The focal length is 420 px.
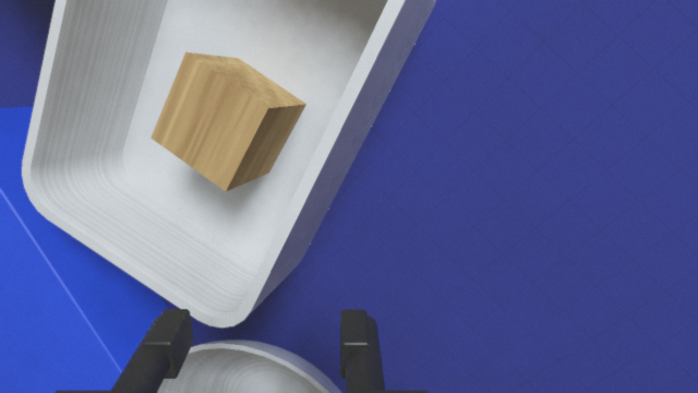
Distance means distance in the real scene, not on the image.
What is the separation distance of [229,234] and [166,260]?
0.147ft

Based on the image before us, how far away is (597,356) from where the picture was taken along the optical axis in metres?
0.22

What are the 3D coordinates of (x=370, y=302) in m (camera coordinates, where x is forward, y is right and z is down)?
(0.249, 0.012, 0.062)

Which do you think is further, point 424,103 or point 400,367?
point 400,367

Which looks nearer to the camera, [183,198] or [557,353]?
[557,353]

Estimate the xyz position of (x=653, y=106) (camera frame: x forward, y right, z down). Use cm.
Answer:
(18.7, 13.4, -4.0)

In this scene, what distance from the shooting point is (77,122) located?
224 millimetres

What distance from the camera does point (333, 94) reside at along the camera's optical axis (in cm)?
22.2

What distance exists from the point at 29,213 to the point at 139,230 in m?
0.07

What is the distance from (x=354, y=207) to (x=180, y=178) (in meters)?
0.11

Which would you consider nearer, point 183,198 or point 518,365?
point 518,365

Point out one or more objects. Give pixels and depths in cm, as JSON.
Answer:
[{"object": "box", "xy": [59, 293], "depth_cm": 24.3}, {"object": "cube", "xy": [226, 119], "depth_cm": 19.1}, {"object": "bin", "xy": [161, 197], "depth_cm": 26.8}]

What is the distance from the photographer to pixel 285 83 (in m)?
0.23

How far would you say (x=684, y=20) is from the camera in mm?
176

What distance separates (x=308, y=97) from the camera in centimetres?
22.6

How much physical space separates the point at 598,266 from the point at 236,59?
0.698 feet

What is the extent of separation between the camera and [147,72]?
24.9 centimetres

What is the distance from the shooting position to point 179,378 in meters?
0.27
